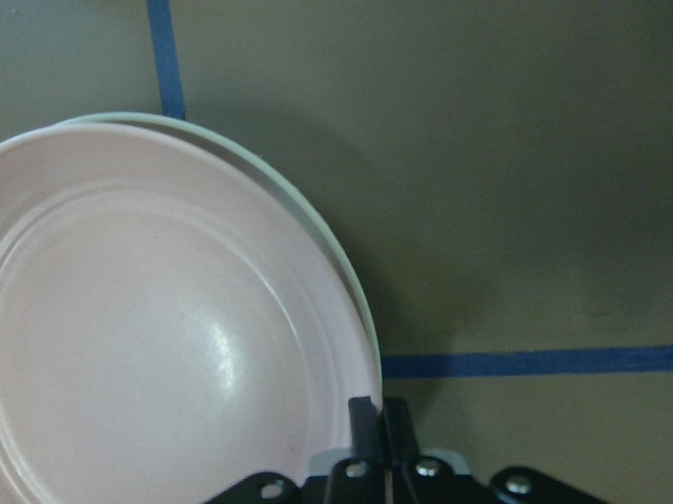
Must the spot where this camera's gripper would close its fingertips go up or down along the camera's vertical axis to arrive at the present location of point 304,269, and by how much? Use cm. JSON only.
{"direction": "up", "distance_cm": 5.2}

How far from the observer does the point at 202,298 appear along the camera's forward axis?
178mm

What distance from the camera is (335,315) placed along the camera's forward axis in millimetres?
163

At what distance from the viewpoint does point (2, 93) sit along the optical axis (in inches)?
8.72

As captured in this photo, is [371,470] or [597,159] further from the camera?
[597,159]

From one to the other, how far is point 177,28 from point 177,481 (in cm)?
18.0

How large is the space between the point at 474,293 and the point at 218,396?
0.346ft

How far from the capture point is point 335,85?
189 millimetres

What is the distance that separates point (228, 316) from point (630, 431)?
15.9cm

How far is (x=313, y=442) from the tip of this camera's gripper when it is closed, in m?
0.03

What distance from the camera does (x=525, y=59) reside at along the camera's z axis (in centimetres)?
17.4

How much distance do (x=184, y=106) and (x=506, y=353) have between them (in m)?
0.17

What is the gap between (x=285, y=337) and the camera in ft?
0.57

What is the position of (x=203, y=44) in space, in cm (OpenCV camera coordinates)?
(-5.5, -8.5, 19.8)

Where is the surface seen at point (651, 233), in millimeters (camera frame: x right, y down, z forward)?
(112, -7, 174)

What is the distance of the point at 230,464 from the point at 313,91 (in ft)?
0.48

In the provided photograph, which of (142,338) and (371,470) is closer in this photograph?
(371,470)

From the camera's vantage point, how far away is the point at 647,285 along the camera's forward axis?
0.18 metres

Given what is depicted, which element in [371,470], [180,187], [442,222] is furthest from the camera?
[442,222]

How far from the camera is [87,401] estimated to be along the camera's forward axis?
19.1cm

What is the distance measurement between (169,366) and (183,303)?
2.5 centimetres

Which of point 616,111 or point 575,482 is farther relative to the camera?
point 575,482

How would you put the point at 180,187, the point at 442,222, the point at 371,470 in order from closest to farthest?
the point at 371,470 < the point at 180,187 < the point at 442,222

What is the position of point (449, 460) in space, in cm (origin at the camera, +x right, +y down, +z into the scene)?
(2.7, 5.1, 12.1)

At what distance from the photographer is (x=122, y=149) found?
162 mm

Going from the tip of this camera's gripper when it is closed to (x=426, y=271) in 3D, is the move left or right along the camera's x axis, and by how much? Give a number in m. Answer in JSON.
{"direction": "right", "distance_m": 0.022}

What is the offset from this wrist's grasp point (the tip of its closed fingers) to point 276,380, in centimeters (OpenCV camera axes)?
(-3.5, -1.1, 1.8)
